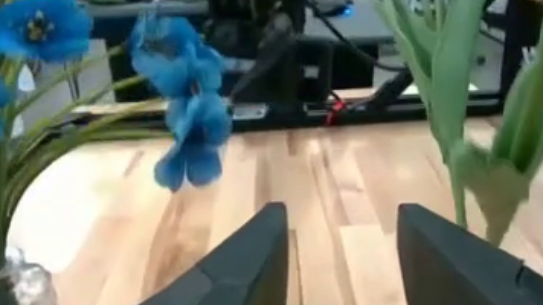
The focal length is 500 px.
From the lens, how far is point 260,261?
7.7 centimetres

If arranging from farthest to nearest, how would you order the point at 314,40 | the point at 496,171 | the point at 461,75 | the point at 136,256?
the point at 136,256 > the point at 314,40 > the point at 461,75 > the point at 496,171

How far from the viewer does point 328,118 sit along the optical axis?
2.460 feet

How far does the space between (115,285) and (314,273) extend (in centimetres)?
17.8

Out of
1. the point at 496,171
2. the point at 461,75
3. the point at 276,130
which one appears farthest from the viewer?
the point at 276,130

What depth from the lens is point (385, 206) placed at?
538 mm

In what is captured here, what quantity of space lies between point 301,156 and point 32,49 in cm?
52.1

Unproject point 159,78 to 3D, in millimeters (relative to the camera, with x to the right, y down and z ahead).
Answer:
(-42, -28, 189)

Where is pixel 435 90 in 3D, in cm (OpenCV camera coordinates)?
(7.7, -2.9, 22.7)

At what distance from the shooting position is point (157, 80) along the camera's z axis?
18.9cm

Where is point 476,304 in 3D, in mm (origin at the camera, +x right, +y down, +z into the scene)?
(29, 21, 68)

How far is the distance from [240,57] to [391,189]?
244mm

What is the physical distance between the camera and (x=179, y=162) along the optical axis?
180mm

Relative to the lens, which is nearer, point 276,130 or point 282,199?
point 282,199

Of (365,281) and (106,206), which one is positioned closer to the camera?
(365,281)

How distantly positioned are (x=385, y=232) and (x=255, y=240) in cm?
42.8

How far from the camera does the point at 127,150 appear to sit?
717mm

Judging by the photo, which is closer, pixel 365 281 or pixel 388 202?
pixel 365 281

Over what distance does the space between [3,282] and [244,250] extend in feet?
0.744

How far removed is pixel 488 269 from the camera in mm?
72

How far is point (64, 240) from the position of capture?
520 mm

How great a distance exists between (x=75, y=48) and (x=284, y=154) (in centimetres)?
52.0

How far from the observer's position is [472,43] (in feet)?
0.703
